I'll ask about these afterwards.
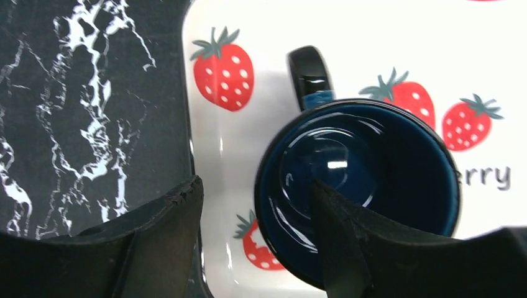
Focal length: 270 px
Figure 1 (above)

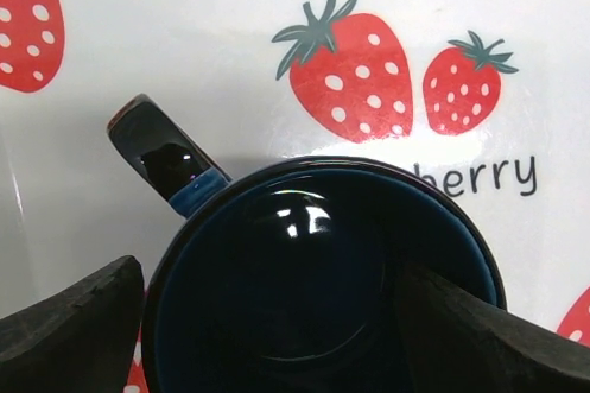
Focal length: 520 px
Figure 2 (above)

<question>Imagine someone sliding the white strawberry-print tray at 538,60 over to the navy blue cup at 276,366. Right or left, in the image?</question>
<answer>left</answer>
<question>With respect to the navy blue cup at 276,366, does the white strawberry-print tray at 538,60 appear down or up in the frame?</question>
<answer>up</answer>
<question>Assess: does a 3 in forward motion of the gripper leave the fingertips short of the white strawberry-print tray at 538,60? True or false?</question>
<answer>true</answer>
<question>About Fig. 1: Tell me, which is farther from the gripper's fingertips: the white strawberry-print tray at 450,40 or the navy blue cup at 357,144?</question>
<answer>white strawberry-print tray</answer>
